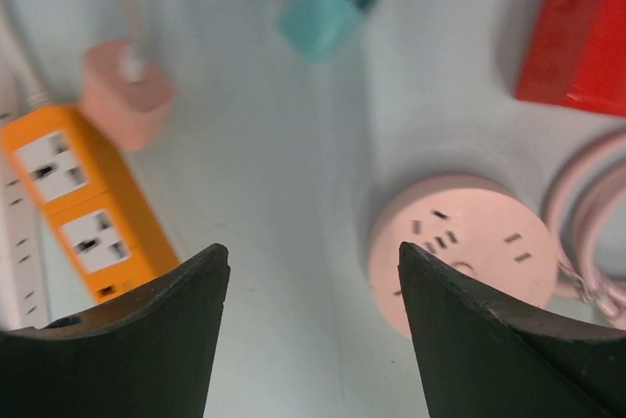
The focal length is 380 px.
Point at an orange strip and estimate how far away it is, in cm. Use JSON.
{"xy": [87, 198], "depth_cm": 22.0}
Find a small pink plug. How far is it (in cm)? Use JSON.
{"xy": [125, 91], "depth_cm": 18.6}
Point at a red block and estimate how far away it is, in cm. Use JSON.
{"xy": [616, 48], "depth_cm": 13.9}
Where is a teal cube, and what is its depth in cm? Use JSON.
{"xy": [320, 23], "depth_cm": 16.8}
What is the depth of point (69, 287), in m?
0.280
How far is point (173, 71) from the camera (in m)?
0.222
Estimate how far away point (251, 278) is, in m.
0.258
